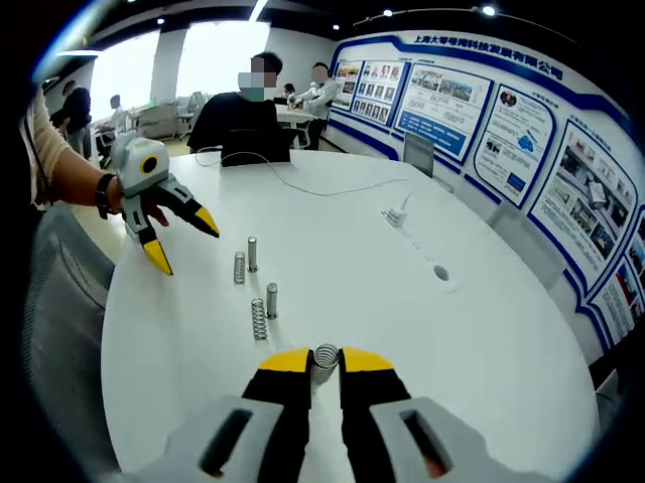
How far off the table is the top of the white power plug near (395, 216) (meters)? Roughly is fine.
approx. 0.04 m

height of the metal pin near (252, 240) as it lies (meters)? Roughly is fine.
approx. 0.06 m

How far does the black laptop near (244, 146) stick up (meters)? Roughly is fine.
approx. 0.10 m

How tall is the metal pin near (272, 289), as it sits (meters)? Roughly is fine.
approx. 0.06 m

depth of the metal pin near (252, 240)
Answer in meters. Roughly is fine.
approx. 0.26 m

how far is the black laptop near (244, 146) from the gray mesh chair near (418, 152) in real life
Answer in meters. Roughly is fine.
approx. 1.72 m

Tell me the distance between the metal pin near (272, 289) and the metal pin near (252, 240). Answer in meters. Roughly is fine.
approx. 0.08 m

